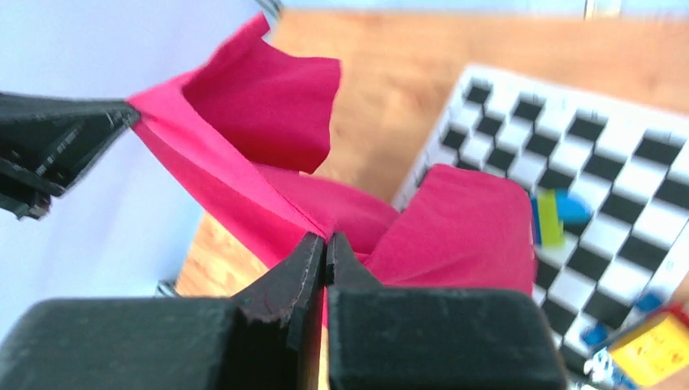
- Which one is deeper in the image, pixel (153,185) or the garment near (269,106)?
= pixel (153,185)
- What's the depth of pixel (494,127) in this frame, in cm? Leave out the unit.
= 52
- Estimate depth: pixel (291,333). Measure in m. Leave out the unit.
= 0.06
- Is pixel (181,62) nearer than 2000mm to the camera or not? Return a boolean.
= true
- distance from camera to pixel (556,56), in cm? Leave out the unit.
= 49
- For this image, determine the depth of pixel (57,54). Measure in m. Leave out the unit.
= 0.57
